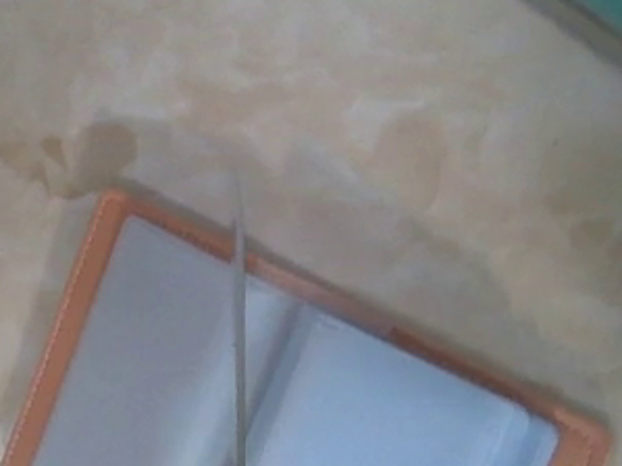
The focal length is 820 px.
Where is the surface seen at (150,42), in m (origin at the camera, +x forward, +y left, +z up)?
(0.258, 0.051, 0.060)

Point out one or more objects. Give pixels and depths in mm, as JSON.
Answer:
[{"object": "card", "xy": [398, 448], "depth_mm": 204}]

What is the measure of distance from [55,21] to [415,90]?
13.1cm

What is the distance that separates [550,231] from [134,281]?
0.12 meters

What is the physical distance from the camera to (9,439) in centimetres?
26.4

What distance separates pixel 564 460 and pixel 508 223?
2.29 inches

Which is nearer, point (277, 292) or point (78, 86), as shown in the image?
point (277, 292)

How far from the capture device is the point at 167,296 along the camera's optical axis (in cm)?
23.4

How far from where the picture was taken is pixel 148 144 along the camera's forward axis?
25.4 cm

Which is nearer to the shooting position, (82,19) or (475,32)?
(475,32)

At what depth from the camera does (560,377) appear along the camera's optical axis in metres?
0.20

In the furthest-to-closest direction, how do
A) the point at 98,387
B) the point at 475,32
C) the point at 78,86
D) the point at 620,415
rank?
the point at 78,86 > the point at 98,387 > the point at 475,32 > the point at 620,415

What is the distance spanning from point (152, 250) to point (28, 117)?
3.03 inches

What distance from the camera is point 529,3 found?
212 millimetres

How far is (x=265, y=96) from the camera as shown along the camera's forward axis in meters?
0.24

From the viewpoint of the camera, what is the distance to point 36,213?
27.0 centimetres

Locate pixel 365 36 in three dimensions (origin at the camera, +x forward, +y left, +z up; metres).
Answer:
(0.229, -0.014, 0.053)

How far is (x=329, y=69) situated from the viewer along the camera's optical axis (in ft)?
0.76
